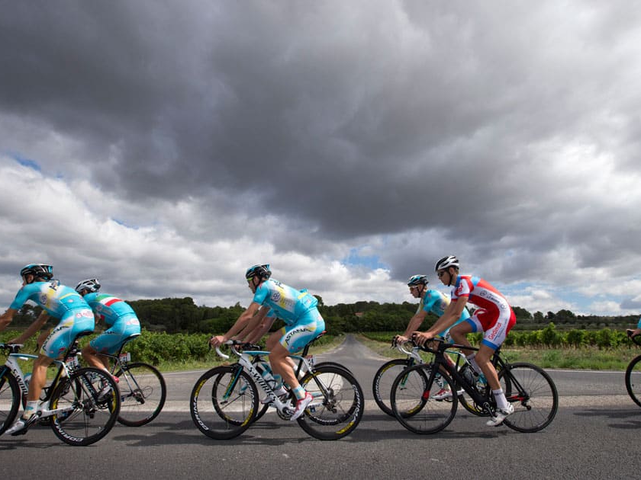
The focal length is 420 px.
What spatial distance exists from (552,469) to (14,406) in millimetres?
5725

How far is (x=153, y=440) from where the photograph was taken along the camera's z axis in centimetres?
483

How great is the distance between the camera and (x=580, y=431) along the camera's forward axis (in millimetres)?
4651

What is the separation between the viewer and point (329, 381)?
198 inches

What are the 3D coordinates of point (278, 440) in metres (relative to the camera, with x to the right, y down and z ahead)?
(-0.47, 2.25, 4.69)

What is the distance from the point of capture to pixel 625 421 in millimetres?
5126

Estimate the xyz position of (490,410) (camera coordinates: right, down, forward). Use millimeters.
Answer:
(2044, 2055, 4932)

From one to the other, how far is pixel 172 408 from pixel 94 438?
1.92 meters

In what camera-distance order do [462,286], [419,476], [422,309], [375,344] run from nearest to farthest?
[419,476] < [462,286] < [422,309] < [375,344]

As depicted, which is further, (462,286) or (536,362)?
(536,362)

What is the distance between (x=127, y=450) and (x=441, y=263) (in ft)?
13.9

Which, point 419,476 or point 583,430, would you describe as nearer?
point 419,476

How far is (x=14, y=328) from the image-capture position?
36.7 metres

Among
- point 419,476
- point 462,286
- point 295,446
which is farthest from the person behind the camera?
point 462,286

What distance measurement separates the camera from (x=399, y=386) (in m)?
5.06

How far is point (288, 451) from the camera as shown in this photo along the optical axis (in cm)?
425

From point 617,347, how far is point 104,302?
3205 centimetres

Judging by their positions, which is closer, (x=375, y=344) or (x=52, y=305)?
(x=52, y=305)

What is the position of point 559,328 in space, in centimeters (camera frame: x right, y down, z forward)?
(2698, 1008, 4594)

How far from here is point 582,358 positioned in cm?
1567

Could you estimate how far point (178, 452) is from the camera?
14.2 feet

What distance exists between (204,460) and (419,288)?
4595 millimetres

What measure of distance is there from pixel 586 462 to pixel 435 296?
367cm
